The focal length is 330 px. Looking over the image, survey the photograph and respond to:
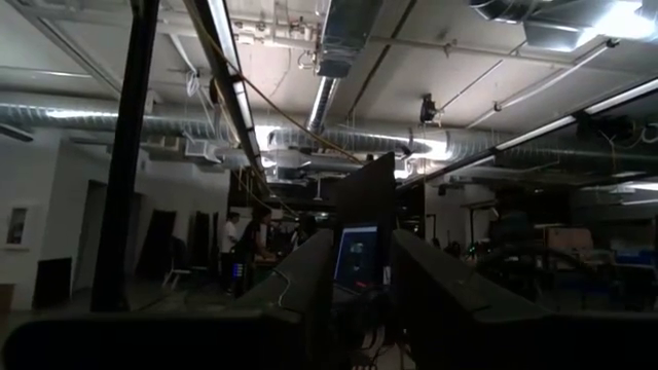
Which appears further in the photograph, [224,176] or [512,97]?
[224,176]

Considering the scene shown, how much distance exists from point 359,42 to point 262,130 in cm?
237.7

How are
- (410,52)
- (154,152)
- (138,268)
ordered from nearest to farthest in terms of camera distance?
(410,52), (138,268), (154,152)

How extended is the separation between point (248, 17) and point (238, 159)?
300.6cm

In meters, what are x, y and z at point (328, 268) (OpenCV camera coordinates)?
(-0.001, 0.021, 0.084)

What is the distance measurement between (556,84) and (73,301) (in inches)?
269.84

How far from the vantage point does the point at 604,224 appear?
15.690ft

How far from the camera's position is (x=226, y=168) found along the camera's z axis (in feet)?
18.080

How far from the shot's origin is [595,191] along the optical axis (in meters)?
5.079

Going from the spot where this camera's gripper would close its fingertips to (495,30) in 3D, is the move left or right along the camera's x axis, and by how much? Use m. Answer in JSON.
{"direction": "right", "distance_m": 1.416}

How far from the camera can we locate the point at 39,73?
3.689 metres

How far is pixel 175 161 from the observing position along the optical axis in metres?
5.509

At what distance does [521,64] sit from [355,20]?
2078mm

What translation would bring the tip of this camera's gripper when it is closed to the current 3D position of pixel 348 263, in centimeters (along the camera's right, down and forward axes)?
(5.1, 27.7, 116.1)

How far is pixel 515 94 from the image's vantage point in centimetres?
393.2

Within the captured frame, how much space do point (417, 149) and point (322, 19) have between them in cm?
275.9

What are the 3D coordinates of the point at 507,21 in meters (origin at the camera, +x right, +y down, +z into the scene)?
(1.113, -1.046, 2.092)

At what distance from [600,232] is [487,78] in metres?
3.010

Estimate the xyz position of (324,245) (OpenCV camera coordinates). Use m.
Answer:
(-0.002, 0.016, 0.092)

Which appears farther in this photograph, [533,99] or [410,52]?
[533,99]

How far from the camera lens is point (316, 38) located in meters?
2.744

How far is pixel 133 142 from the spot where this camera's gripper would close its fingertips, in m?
0.668

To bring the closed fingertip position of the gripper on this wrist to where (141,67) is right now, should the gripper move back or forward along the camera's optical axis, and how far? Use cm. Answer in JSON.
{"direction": "forward", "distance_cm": 54.6}

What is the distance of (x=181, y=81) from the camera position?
3.797 meters

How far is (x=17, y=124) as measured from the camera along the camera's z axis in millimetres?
4273

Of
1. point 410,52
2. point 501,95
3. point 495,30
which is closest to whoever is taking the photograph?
point 495,30
